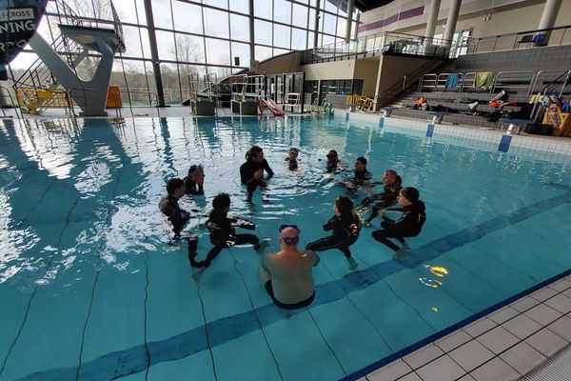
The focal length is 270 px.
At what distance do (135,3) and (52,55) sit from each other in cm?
677

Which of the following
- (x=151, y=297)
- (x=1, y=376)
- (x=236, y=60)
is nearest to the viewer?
(x=1, y=376)

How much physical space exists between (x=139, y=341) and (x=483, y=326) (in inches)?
86.8

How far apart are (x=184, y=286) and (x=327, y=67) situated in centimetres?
1908

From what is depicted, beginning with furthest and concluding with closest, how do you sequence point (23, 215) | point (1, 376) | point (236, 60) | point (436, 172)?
point (236, 60), point (436, 172), point (23, 215), point (1, 376)

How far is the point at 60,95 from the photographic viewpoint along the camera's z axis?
12086 mm

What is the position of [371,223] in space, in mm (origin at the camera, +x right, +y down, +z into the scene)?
(1113, 424, 3537)

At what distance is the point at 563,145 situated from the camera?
6.88 meters

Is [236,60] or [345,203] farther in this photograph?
[236,60]

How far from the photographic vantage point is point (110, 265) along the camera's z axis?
103 inches

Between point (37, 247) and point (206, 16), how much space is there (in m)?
18.0

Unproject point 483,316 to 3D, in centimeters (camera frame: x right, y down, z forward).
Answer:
(130, 83, 179)

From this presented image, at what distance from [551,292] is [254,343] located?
2.14m

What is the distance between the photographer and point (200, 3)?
16406mm

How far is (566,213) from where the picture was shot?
3896 millimetres

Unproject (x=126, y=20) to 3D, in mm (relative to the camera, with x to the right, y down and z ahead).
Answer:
(-8606, -9171, 14773)

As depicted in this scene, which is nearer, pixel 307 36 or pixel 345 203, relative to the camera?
pixel 345 203

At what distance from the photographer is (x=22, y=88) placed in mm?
10625

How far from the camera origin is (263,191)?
443 centimetres

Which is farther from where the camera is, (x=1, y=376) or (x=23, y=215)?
(x=23, y=215)

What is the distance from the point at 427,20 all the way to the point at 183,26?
15.9 metres

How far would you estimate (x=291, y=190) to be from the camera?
15.0 feet

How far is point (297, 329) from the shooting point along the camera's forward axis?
197 centimetres
